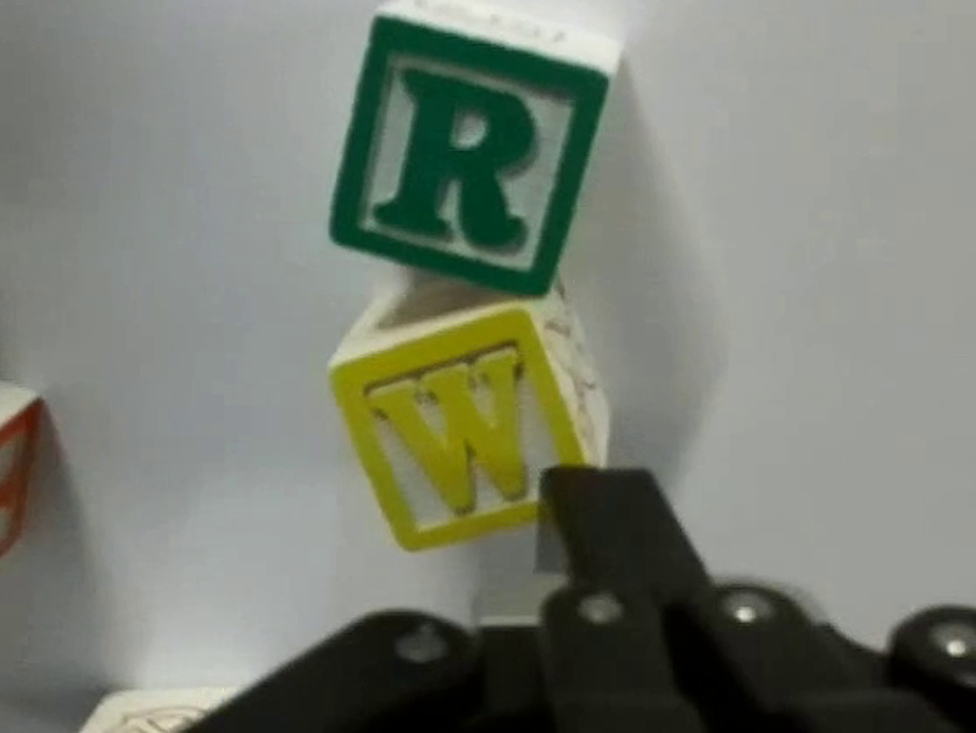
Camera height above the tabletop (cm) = 19.3
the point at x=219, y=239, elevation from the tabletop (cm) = 0.0
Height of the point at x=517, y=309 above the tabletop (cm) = 3.3
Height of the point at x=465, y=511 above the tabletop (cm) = 3.3
